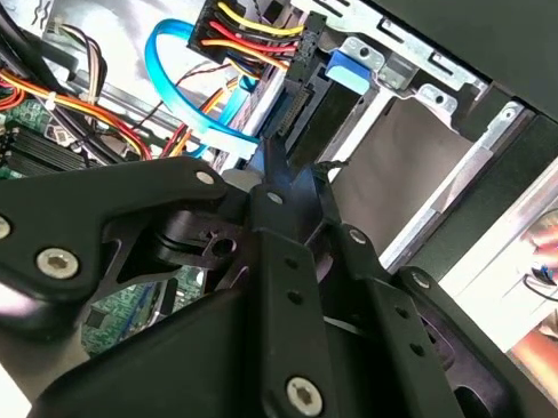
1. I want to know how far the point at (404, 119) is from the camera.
roughly 29 cm
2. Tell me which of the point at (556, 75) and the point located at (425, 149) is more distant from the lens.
the point located at (425, 149)
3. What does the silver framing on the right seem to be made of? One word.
Metal
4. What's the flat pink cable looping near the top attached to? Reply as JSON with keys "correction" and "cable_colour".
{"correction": "The flat looping cable near the top is not pink", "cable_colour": "blue"}
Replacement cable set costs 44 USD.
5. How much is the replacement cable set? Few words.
44 USD
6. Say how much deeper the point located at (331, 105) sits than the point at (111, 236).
roughly 10 cm
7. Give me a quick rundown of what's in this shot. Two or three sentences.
A black gripper fills the lower part of the view, reaching into what looks like an open computer case. Behind it are bundles of coloured wires, a flat blue cable, green circuit board and metal framing. A blue plastic piece sits on the framing near the top.
